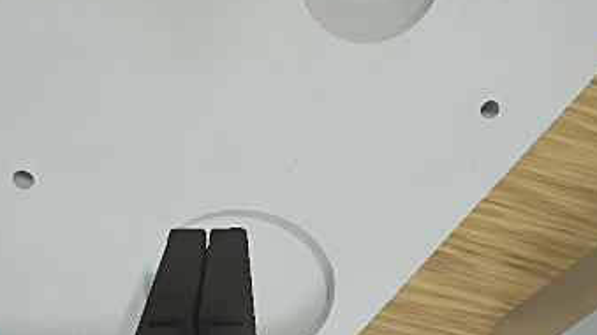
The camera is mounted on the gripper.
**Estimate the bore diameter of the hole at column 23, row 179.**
~0.2 inches.

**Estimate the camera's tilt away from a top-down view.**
~26°.

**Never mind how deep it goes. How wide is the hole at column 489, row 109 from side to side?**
~0.2 inches.

